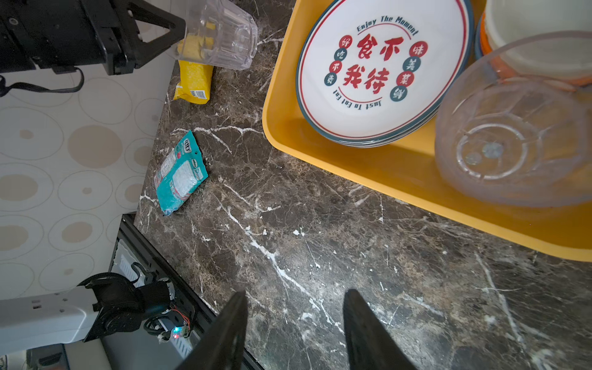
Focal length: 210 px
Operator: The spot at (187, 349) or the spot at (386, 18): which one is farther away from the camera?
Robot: The spot at (187, 349)
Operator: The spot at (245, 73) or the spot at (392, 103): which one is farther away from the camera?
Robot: The spot at (245, 73)
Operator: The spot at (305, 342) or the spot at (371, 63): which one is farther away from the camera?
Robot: The spot at (305, 342)
